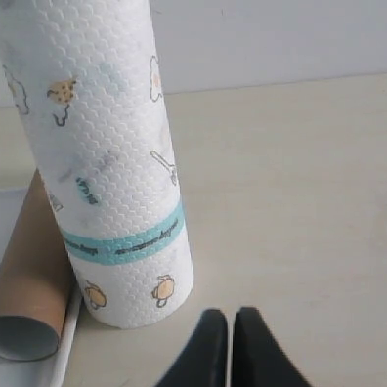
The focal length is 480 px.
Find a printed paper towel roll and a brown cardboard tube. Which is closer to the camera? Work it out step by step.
Printed paper towel roll: at (99, 157), depth: about 26.0 cm
Brown cardboard tube: at (28, 283), depth: about 32.0 cm
Depths: 26.0 < 32.0
Answer: printed paper towel roll
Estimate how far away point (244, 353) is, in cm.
9.3
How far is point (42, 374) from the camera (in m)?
0.316
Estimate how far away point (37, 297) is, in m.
0.314
